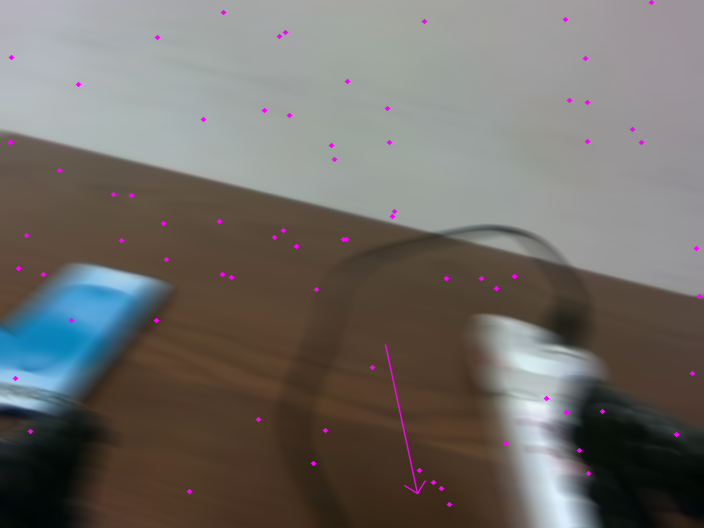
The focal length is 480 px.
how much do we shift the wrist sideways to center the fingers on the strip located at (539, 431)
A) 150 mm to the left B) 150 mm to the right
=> B)
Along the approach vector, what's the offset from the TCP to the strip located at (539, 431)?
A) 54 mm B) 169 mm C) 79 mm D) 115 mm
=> B)
